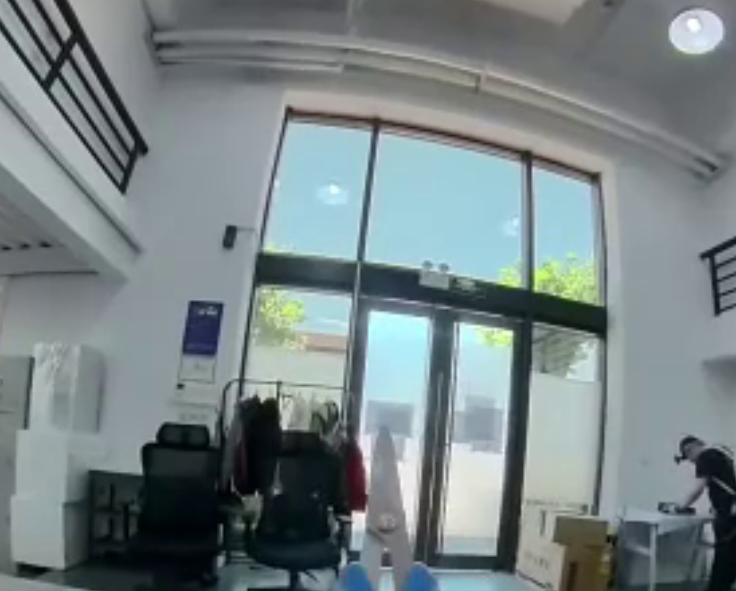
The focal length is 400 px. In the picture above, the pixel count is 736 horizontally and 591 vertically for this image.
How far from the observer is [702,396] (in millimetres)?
3526

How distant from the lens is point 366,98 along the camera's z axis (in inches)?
166.90

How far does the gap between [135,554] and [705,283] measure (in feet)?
19.221

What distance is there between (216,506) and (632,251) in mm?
4555

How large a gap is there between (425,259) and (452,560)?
2817mm

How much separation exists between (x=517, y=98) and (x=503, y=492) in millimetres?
3908

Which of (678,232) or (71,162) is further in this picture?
(678,232)

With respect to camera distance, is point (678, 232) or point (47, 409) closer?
point (47, 409)

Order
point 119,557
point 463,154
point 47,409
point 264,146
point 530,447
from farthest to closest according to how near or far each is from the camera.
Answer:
point 463,154 → point 264,146 → point 530,447 → point 47,409 → point 119,557

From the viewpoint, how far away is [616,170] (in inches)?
173.49

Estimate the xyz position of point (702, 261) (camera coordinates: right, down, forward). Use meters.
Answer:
(3.842, -0.686, 4.130)

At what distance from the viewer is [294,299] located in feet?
12.025

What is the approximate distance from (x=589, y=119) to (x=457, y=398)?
3283mm

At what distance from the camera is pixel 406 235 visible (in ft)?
13.213

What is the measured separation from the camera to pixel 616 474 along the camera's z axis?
3138 millimetres

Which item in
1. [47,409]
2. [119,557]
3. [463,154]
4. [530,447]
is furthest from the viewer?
[463,154]

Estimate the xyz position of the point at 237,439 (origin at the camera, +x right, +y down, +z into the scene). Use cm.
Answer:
(-91.9, 94.4, 262.2)

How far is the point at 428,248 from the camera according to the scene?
4.000 meters

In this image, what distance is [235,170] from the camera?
12.463 ft

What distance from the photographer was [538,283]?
4.010m

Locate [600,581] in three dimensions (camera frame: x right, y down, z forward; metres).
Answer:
(1.802, 2.026, 2.241)

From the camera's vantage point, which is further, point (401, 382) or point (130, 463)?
point (401, 382)

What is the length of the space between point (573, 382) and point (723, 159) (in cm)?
342.2
